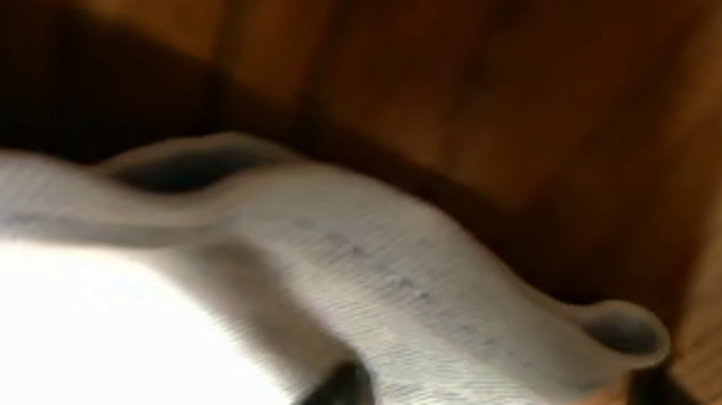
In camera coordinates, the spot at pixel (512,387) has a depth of 91 mm.
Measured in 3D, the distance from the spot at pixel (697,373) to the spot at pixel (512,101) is 50 mm.
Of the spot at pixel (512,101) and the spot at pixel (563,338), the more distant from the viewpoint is the spot at pixel (563,338).
